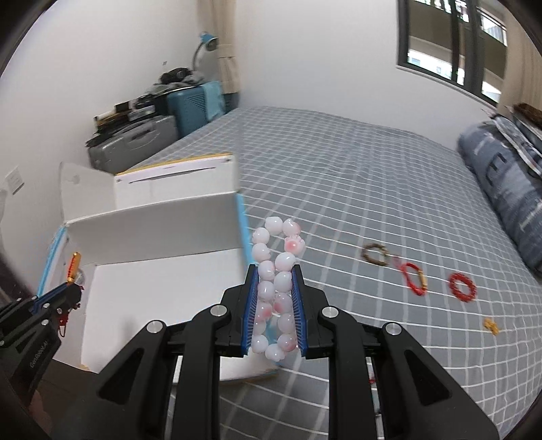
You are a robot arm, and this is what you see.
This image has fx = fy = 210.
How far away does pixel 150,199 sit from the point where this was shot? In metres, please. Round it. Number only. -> 0.46
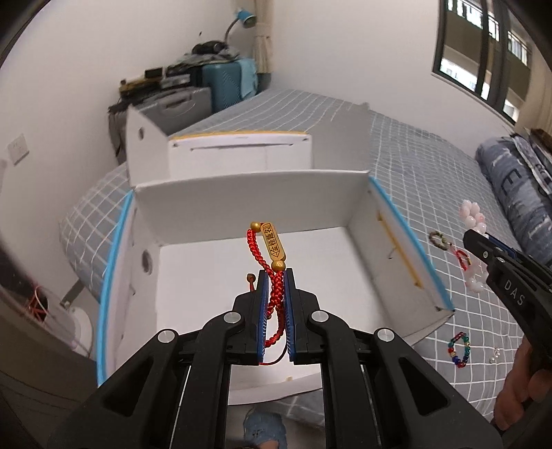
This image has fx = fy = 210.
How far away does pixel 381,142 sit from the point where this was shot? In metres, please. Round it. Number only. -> 0.80
